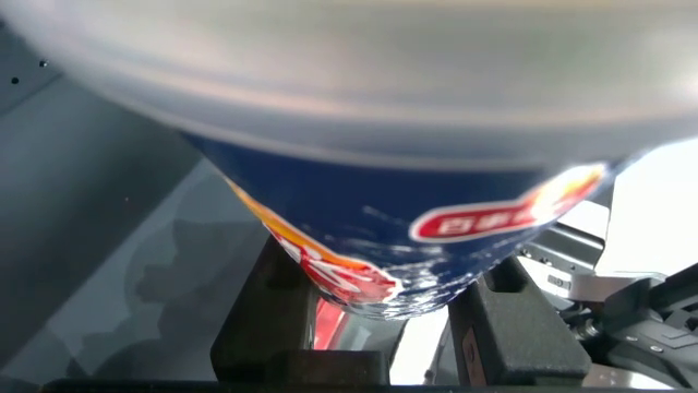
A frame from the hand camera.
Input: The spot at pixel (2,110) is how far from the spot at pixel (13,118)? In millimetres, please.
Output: 11
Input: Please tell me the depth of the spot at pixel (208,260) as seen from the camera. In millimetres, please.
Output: 252
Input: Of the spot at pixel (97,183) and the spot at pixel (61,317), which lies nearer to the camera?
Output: spot at pixel (61,317)
